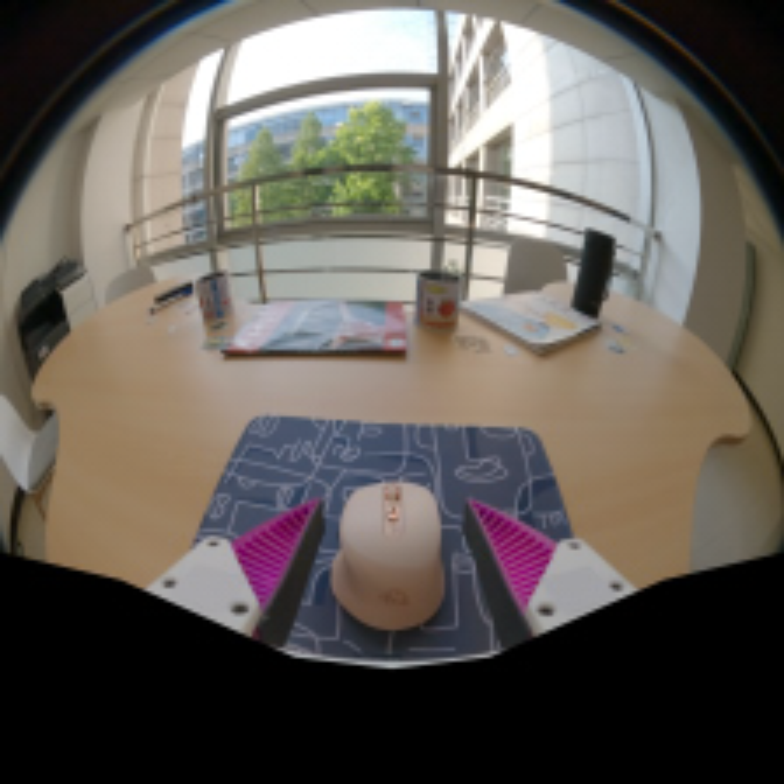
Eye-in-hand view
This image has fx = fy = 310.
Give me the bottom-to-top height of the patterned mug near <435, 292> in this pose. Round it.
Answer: about 0.08 m
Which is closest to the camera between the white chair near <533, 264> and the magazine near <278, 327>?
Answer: the magazine
